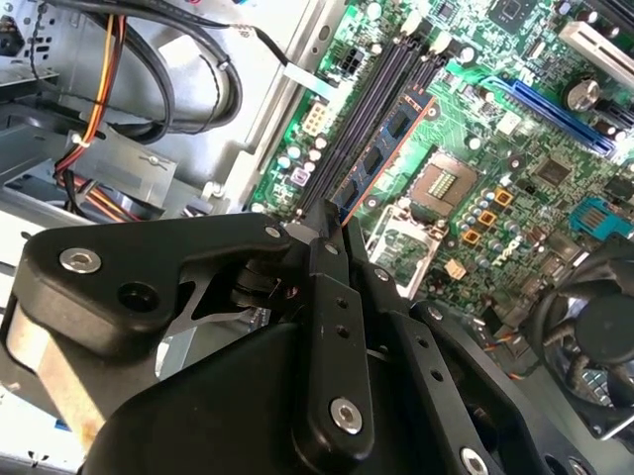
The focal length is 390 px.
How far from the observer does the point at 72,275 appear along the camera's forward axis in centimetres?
6.5

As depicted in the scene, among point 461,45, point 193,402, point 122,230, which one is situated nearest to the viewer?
point 193,402

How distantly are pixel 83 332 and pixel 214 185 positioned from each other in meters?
0.221

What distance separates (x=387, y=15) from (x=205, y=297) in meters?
0.211

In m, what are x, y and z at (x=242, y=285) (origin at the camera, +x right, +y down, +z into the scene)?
(-0.020, 0.013, 0.107)

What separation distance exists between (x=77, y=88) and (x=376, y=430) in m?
0.285

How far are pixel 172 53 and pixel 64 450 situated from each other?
22.8 centimetres

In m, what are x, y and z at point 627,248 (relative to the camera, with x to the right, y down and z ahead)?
(0.193, 0.008, 0.240)

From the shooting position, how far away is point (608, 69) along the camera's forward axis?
0.243m

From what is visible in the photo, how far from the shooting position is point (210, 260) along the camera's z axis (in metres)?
0.089

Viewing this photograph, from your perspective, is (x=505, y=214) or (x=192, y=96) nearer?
(x=192, y=96)

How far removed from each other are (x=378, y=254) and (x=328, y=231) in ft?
0.605

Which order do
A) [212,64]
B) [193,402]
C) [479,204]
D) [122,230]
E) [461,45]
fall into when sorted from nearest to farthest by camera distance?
[193,402] < [122,230] < [461,45] < [212,64] < [479,204]

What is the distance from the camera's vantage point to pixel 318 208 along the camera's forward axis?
0.152 metres

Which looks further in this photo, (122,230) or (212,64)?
(212,64)

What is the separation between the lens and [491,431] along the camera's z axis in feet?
0.294

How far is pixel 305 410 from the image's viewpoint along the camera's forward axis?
0.201 feet

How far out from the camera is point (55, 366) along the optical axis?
0.211 ft

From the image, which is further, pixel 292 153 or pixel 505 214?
pixel 505 214

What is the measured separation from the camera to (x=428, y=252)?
30.4 centimetres

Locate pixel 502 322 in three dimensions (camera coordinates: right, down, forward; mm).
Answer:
(152, 70, 317)

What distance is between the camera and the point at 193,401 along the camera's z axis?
2.37 inches
